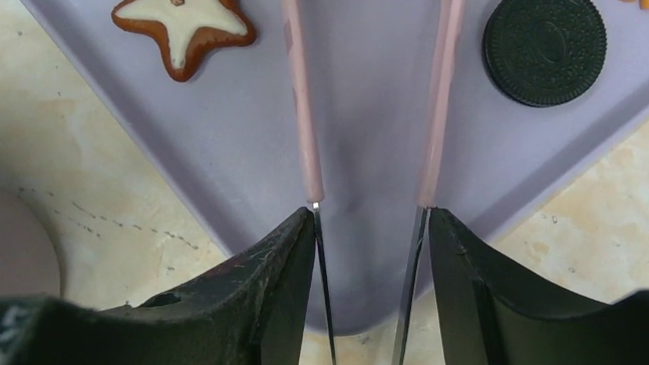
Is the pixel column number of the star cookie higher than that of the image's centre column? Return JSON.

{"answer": "no"}

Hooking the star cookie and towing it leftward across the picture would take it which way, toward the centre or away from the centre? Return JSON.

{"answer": "away from the centre"}

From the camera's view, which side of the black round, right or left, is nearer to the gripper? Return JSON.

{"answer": "left"}

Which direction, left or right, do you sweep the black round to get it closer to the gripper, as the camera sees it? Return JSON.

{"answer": "left"}

